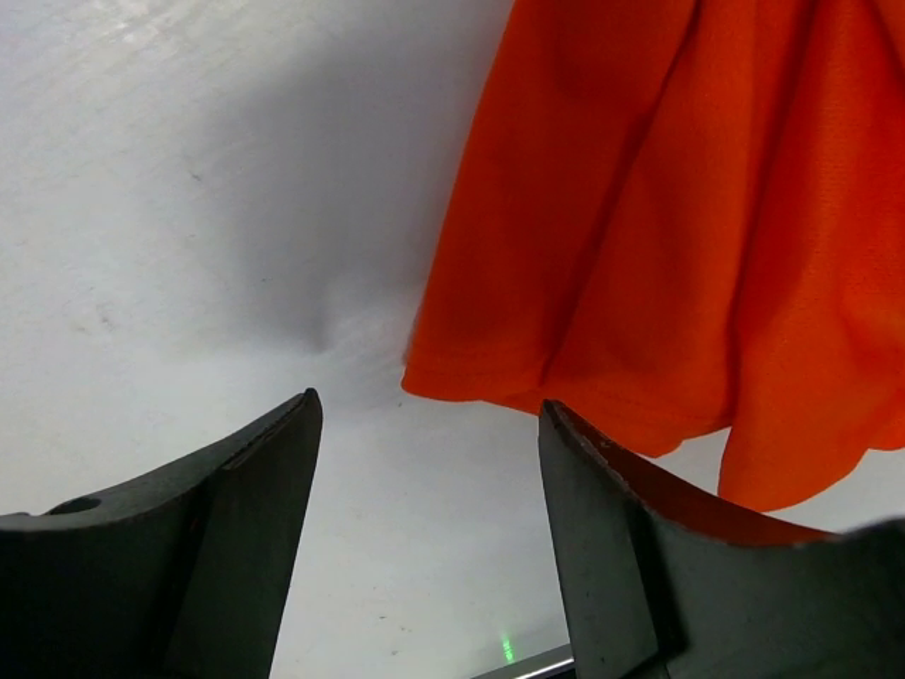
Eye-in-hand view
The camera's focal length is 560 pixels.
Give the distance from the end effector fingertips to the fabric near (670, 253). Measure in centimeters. roughly 7.3 centimeters
